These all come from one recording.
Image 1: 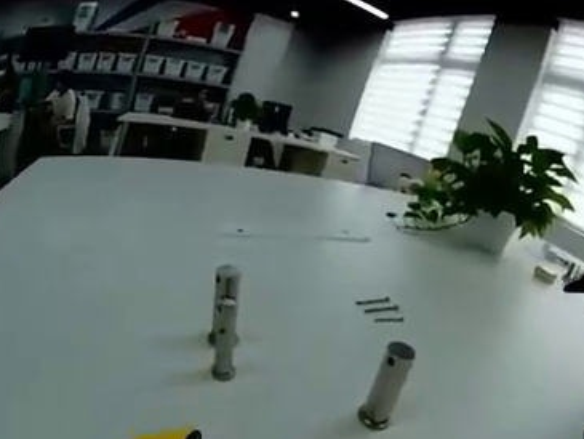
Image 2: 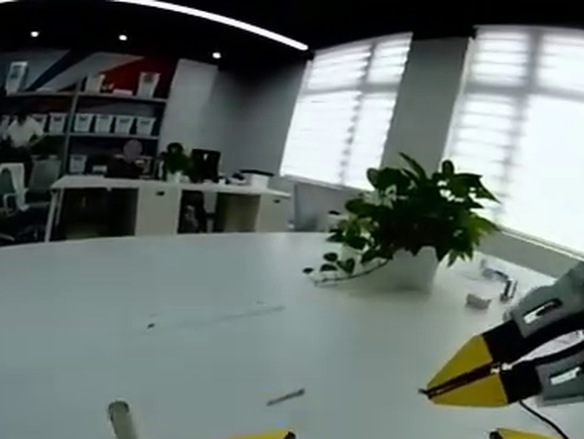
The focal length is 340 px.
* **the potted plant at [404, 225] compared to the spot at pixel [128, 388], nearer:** The spot at pixel [128, 388].
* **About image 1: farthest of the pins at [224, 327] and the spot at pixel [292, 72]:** The spot at pixel [292, 72].
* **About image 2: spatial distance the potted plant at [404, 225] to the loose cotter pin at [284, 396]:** 0.6 m.
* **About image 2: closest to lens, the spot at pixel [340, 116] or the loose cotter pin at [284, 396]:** The loose cotter pin at [284, 396].
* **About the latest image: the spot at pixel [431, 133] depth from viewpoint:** 2.6 m.
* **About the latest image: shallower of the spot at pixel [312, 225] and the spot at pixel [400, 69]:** The spot at pixel [312, 225].
